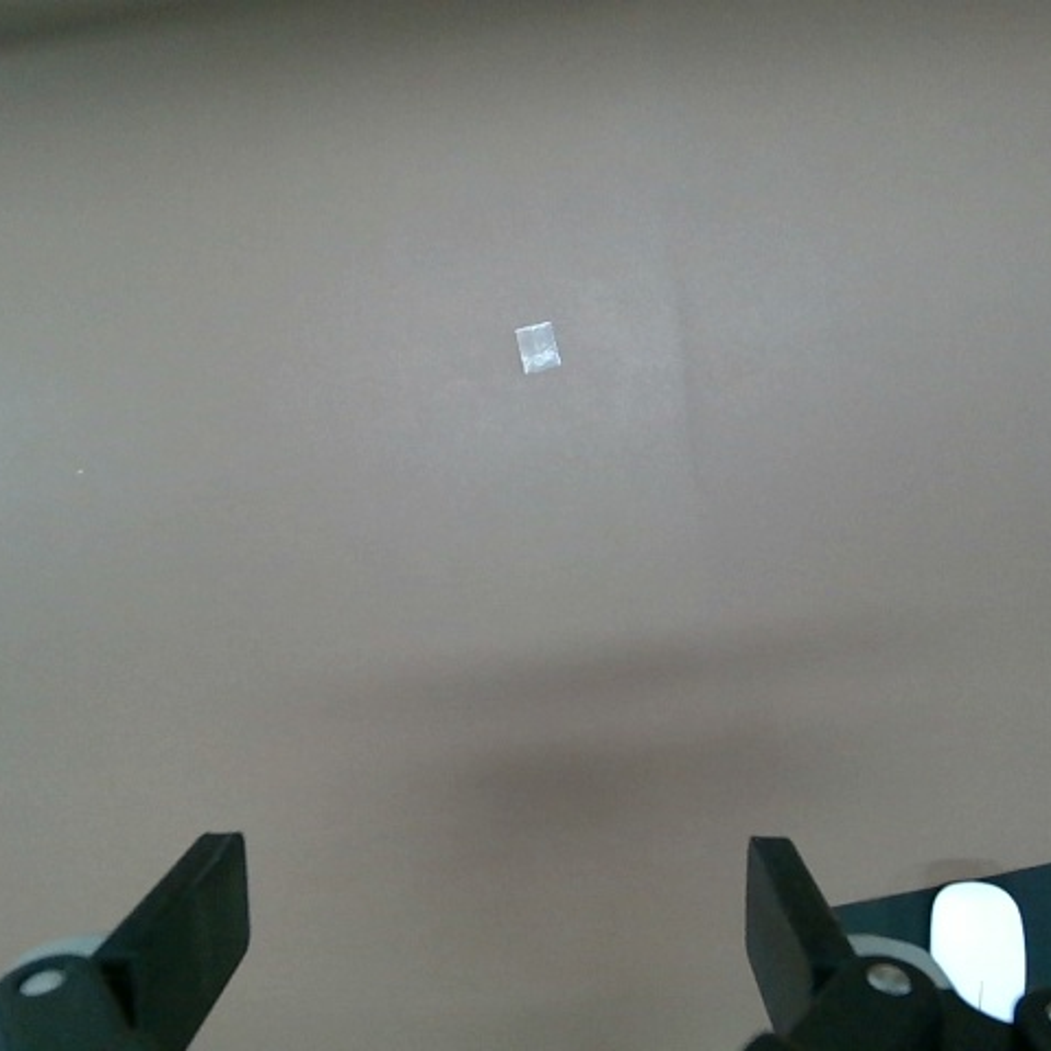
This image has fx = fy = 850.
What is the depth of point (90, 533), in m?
0.58
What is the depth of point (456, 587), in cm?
56.8
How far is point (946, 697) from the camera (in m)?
0.55
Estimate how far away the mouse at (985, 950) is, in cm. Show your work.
True size ≈ 5.9 cm
Opposite edges: (931, 950), (1025, 950)
Apparent size = 1025 − 931 = 94 px
Depth = focal length × true size ÷ apparent size = 850 × 5.9 ÷ 94 = 53.4 cm
